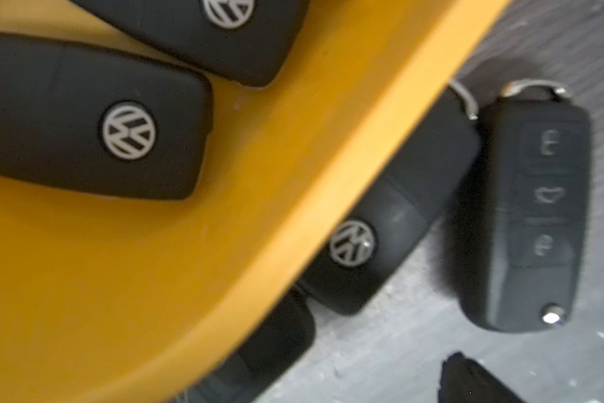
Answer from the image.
Would the black car key located at (56,113) mostly fit inside a crop of the image's left half?
yes

Pushing the black car key located at (56,113) from its left side in the image, would it travel toward the edge or the middle of the photo?
the middle

